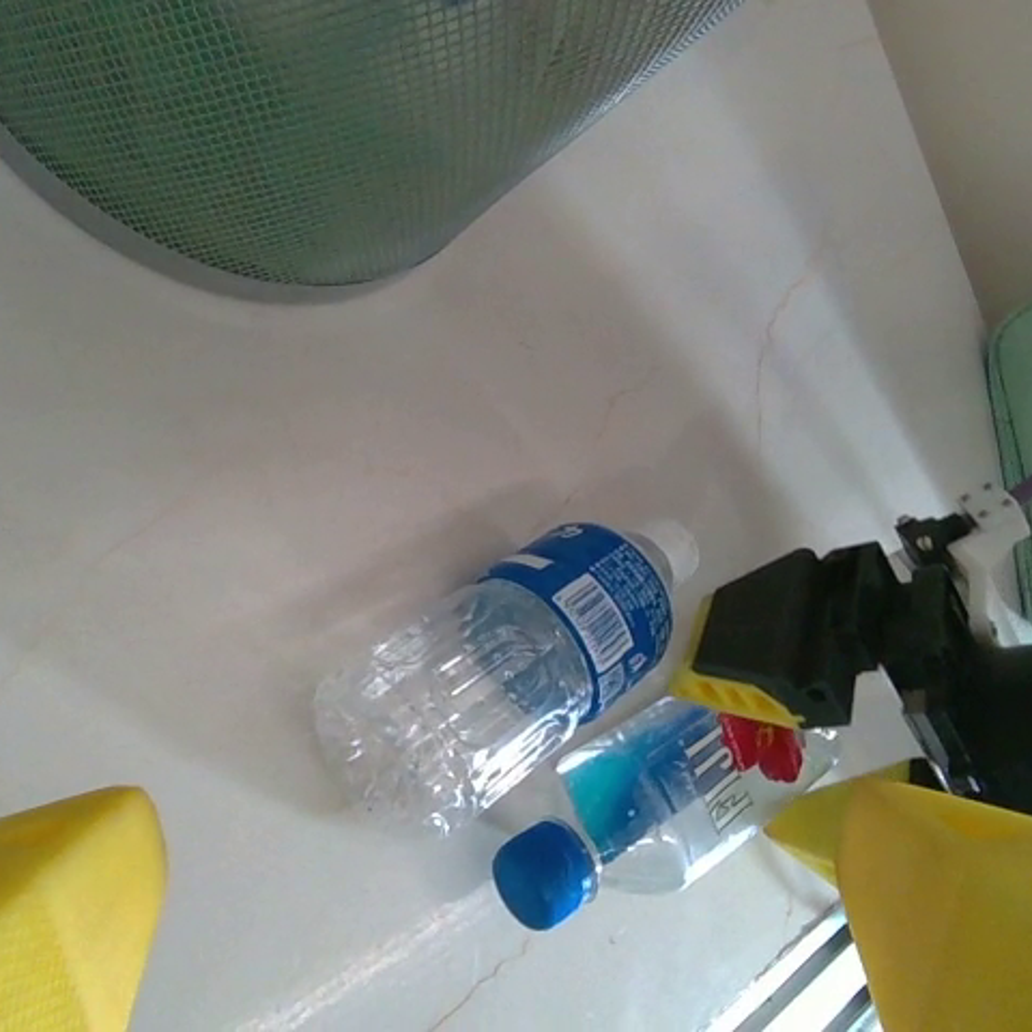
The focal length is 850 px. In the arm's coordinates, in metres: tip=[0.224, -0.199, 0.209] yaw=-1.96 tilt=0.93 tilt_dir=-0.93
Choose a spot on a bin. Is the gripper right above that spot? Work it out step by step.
Bin: at (334, 130)
Spot straight below the gripper: (129, 805)
Gap right in the image: about 0.009 m
Gap up in the image: about 0.163 m
Image right, in the arm's axes = (cos(yaw), sin(yaw)) = (cos(-1.96), sin(-1.96)) = (-0.379, -0.925)
Image up, in the arm's axes = (-sin(yaw), cos(yaw)) = (0.925, -0.379)
Move = gap right * image right + gap up * image up = 0.009 * (-0.379, -0.925) + 0.163 * (0.925, -0.379) = (0.147, -0.070) m
New position = tip + move = (0.224, -0.199) + (0.147, -0.070) = (0.371, -0.269) m
Length of the move = sqrt(0.147^2 + (-0.070)^2) = 0.163 m
Lined up (within 0.02 m)? 0.163 >= 0.02, so no
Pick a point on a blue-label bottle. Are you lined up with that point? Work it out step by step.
Blue-label bottle: at (484, 678)
Spot straight below the gripper: (129, 805)
Gap right in the image: about 0.088 m
Gap up in the image: about 0.036 m
Image right, in the arm's axes = (cos(yaw), sin(yaw)) = (cos(-1.96), sin(-1.96)) = (-0.379, -0.925)
Image up, in the arm's axes = (-sin(yaw), cos(yaw)) = (0.925, -0.379)
Move = gap right * image right + gap up * image up = 0.088 * (-0.379, -0.925) + 0.036 * (0.925, -0.379) = (0.000, -0.095) m
New position = tip + move = (0.224, -0.199) + (0.000, -0.095) = (0.224, -0.294) m
Length of the move = sqrt(0.000^2 + (-0.095)^2) = 0.095 m
Lined up (within 0.02 m)? 0.095 >= 0.02, so no
